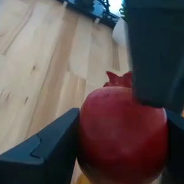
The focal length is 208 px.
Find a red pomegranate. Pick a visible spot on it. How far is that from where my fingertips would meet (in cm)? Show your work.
Where the fingertips would meet: at (121, 117), depth: about 11.0 cm
Red pomegranate: at (121, 132), depth: about 8.2 cm
Forward = object depth - fingertip depth = 8.2 - 11.0 = -2.8 cm
Right of the fingertips: about -0.2 cm
Down from the fingertips: about 0.1 cm
Straight-line distance = sqrt(forward^2 + right^2 + down^2) = sqrt((-2.8)^2 + (-0.2)^2 + 0.1^2) = 2.8 cm
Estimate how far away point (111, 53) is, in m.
0.555
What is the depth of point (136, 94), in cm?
7.8
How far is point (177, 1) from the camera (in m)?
0.071
